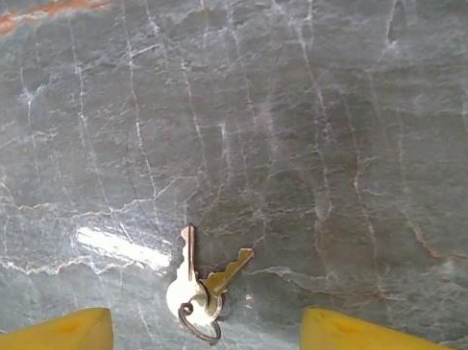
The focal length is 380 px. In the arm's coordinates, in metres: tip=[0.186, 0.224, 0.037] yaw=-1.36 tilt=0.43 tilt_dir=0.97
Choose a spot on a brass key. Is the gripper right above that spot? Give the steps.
Brass key: at (232, 268)
Going straight down, the gripper lands at: (229, 288)
Offset right in the picture ≈ 0.001 m
Offset up in the picture ≈ 0.006 m
Picture right, in the arm's axes = (cos(yaw), sin(yaw)) = (cos(-1.36), sin(-1.36)) = (0.209, -0.978)
Picture up, in the arm's axes = (-sin(yaw), cos(yaw)) = (0.978, 0.209)
Move = offset right × picture right + offset up × picture up = 0.001 × (0.209, -0.978) + 0.006 × (0.978, 0.209) = (0.006, 0.000) m
Target = tip + move = (0.186, 0.224) + (0.006, 0.000) = (0.192, 0.224) m
Length of the move = √(0.006² + 0.000²) = 0.006 m
Lined up (within 0.02 m)? 0.006 < 0.02, so yes
